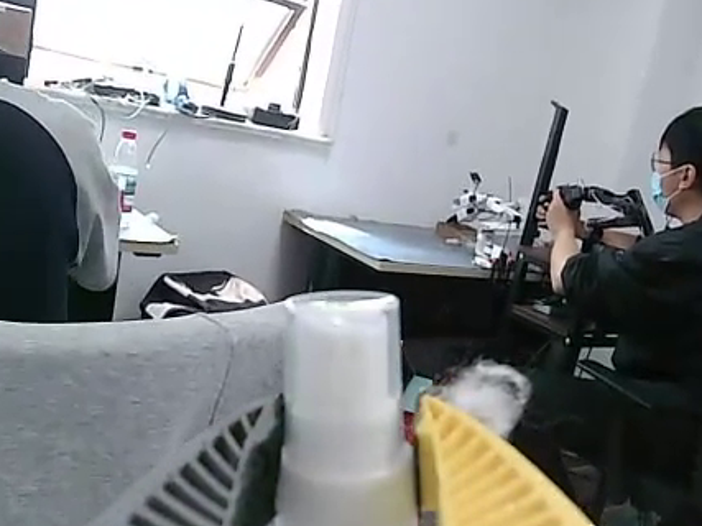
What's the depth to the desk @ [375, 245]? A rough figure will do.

about 2.42 m

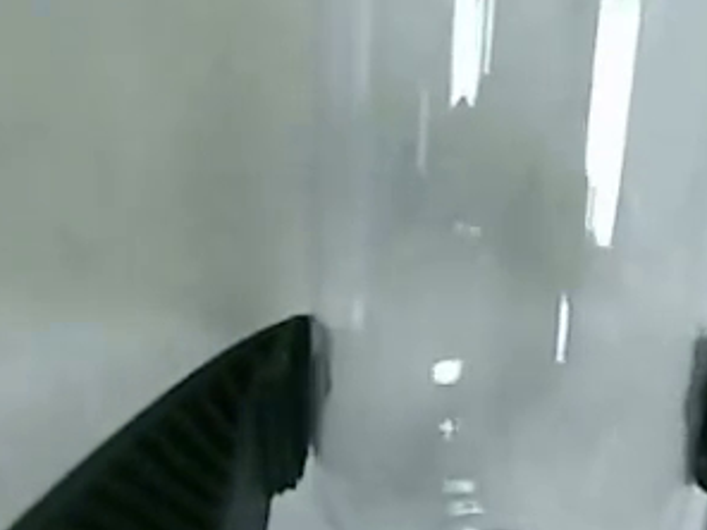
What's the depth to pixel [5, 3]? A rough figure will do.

about 0.14 m

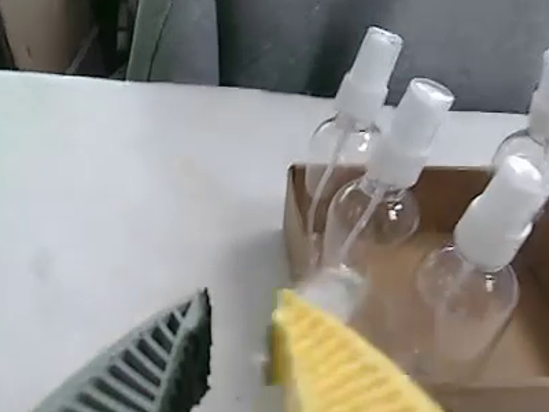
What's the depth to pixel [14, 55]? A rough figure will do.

about 1.25 m

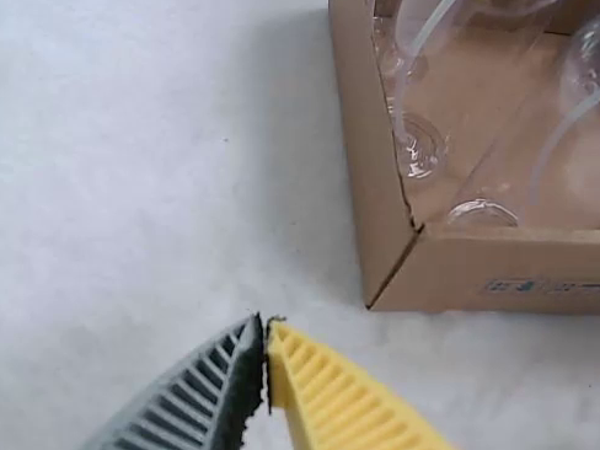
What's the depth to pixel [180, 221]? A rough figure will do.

about 0.20 m

